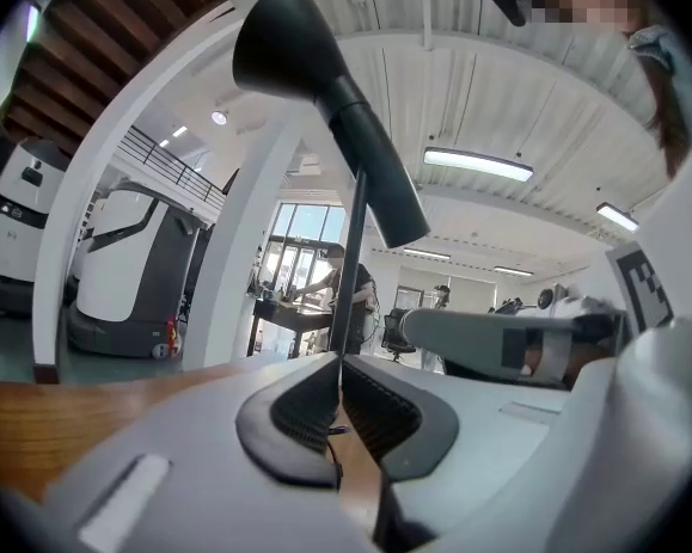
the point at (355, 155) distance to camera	131 mm
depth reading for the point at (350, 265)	129 mm
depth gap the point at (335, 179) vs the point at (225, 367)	1913 mm
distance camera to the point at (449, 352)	75 mm
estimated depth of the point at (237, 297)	1003 mm
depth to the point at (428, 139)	1634 mm
